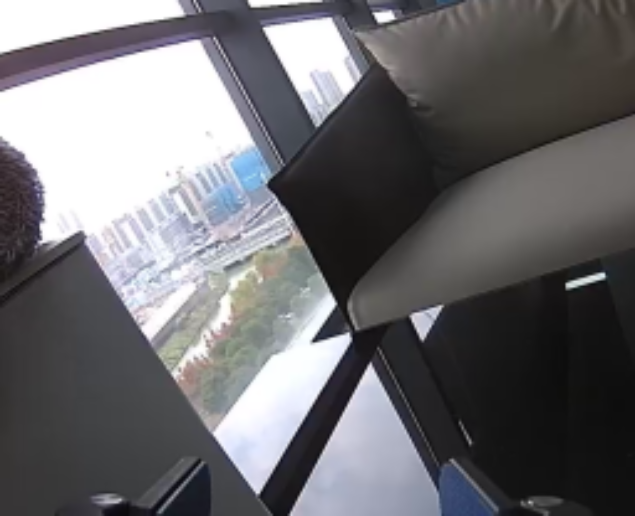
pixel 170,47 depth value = 2.13 m
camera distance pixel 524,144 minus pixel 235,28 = -1.03 m
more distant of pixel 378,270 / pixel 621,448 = pixel 378,270
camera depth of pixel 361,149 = 1.19 m
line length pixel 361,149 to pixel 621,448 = 0.93 m
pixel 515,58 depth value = 1.21 m
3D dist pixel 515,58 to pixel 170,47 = 1.37 m
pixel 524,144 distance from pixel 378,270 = 0.51 m
